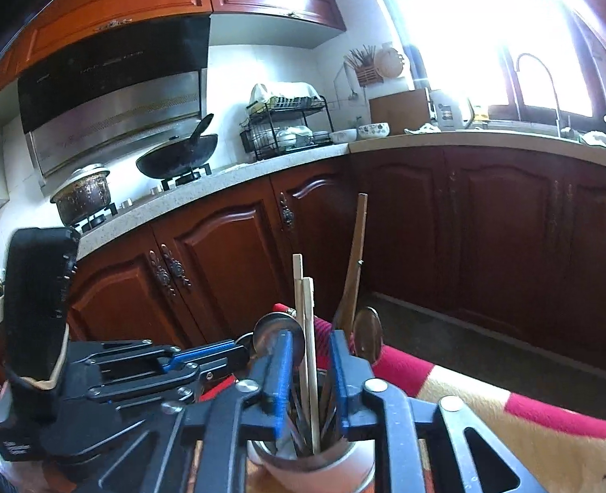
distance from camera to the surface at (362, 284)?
Roughly 121.2 cm from the viewpoint.

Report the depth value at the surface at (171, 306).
That's 63.3 cm.

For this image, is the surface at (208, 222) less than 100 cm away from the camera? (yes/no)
Yes

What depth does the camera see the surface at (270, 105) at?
Its depth is about 110.2 cm.

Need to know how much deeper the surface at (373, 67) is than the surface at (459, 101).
32.6 cm farther.

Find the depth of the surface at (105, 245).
About 49.7 cm.

